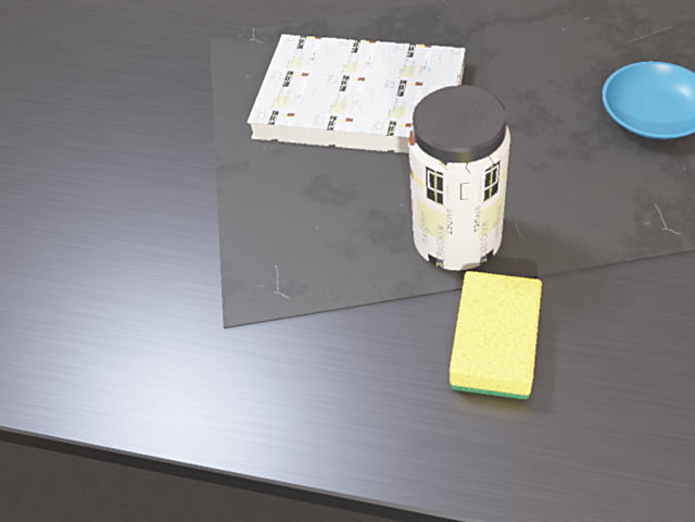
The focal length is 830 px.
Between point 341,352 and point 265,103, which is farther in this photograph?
point 265,103

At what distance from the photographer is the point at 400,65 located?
757 mm

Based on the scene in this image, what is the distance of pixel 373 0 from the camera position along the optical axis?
85.5cm

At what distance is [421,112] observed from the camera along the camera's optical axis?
555 mm

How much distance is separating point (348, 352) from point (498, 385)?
114mm

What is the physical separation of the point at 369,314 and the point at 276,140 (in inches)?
8.07

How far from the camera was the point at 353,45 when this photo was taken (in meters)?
0.781

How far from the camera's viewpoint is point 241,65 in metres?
0.808

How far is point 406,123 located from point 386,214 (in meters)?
0.089

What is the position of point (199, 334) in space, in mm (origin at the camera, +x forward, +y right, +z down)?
(630, -112, 55)

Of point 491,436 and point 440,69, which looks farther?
point 440,69

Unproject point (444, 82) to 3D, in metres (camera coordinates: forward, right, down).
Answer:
(0.739, 0.087, -0.160)

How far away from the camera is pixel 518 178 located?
2.262ft

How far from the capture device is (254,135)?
74.5 cm

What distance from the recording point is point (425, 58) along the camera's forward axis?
761mm

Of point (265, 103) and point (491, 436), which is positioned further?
point (265, 103)

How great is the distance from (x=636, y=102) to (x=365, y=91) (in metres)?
0.242
